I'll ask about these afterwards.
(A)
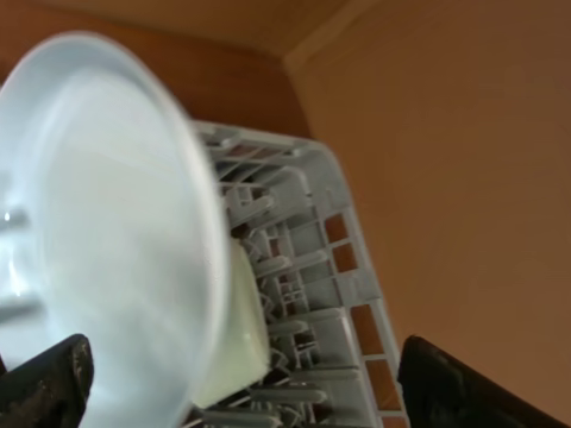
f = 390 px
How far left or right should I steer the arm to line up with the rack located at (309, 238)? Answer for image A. 67 millimetres right
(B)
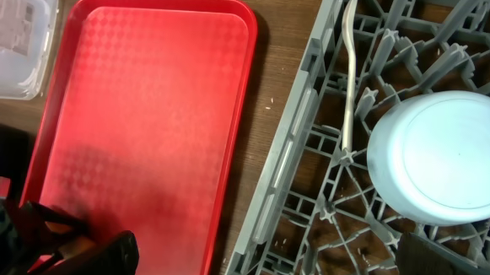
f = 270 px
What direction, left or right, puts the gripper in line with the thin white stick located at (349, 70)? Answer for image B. Right
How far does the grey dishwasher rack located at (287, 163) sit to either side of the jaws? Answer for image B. 18 millimetres right
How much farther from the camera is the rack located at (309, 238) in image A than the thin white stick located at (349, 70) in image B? 156 millimetres
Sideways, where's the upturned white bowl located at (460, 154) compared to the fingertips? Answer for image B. 141 millimetres right
